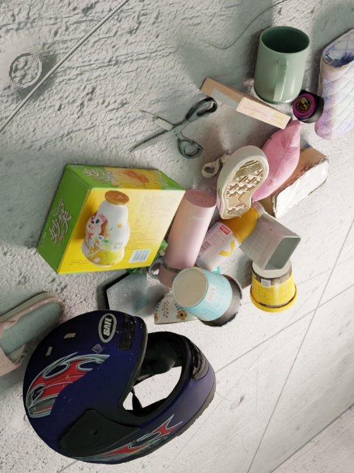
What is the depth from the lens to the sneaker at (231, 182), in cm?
110.4
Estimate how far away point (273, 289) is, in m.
1.414
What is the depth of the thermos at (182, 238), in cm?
114.1
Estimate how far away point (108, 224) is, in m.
0.825
